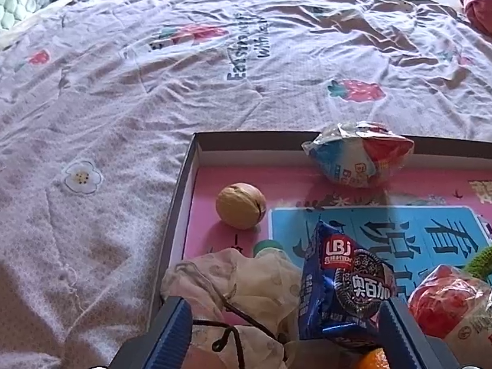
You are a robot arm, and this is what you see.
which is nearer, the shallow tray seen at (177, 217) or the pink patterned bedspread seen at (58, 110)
The nearer one is the shallow tray.
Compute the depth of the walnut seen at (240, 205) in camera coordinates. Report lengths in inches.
9.1 in.
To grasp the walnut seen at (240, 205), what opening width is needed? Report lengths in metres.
That'd be about 0.033 m.
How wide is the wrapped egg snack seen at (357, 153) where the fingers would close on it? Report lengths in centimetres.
It measures about 5.8 cm.
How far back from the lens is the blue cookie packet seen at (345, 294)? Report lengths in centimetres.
It's roughly 16.0 cm from the lens.
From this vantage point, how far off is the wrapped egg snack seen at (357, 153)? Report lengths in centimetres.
It's roughly 25.2 cm from the lens.
